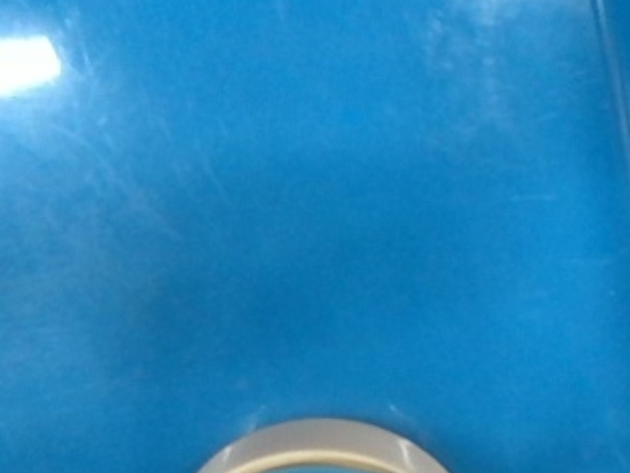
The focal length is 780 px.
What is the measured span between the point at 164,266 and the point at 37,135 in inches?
1.25

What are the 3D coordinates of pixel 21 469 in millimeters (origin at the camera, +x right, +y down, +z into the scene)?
(-59, 47, 156)

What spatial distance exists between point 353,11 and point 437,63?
17 millimetres

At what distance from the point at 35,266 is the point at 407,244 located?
0.226ft

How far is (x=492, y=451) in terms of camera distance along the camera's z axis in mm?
146

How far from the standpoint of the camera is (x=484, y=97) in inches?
5.29

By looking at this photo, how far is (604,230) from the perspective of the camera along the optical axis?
13.6 cm

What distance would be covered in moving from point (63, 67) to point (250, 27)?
0.110ft

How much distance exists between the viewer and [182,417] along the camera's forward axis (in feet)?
0.496

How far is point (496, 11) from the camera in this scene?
13.1 centimetres

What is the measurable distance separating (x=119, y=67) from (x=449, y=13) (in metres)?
0.057

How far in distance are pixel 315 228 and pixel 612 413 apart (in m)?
0.066

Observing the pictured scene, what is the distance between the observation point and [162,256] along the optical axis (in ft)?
0.477

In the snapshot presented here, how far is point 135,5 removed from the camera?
0.138 m

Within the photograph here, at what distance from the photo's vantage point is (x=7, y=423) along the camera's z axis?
155 millimetres

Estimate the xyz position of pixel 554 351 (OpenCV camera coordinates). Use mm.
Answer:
(45, 21, 141)

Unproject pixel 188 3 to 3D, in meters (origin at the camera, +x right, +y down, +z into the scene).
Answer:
(-0.021, -0.039, 0.137)

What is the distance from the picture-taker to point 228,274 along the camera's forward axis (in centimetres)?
14.5
